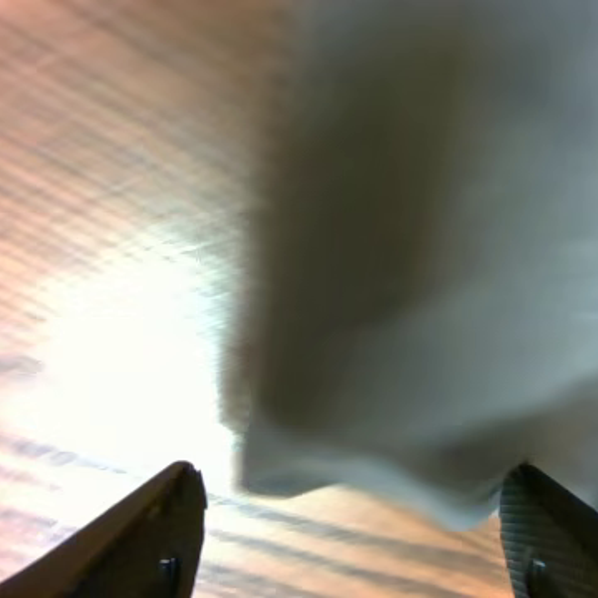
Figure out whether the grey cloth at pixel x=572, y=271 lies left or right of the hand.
right
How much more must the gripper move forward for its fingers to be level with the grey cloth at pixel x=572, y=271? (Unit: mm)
17
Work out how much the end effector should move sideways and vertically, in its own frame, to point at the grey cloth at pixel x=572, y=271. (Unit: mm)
39 right / 36 up
